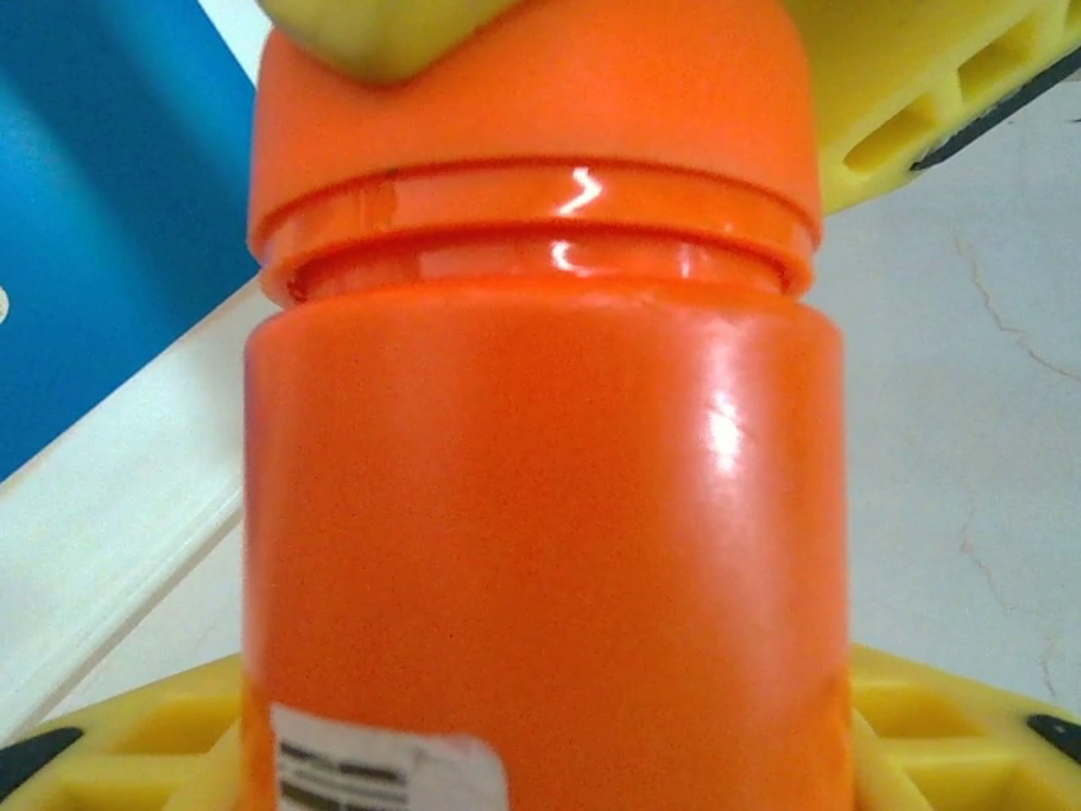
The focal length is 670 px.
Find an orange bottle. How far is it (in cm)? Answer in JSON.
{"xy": [546, 583], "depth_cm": 4.9}
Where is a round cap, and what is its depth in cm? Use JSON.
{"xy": [693, 85], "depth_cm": 5.2}
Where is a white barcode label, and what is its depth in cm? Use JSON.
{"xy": [335, 767], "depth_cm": 5.2}
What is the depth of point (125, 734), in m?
0.061
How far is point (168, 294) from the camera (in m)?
0.459
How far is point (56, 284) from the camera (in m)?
0.413
